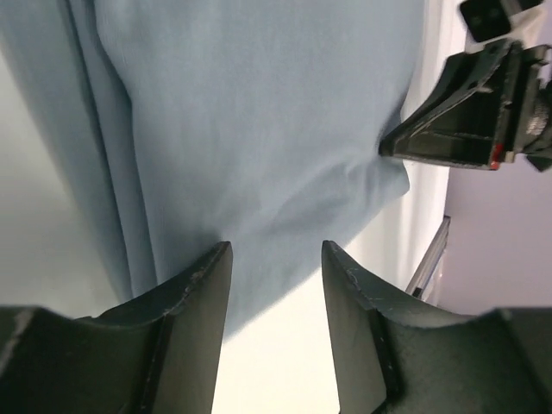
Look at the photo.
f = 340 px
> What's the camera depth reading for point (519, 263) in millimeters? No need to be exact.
691
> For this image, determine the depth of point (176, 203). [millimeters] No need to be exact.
127
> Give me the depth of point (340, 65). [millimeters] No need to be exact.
200
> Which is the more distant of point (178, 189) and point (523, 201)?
point (523, 201)
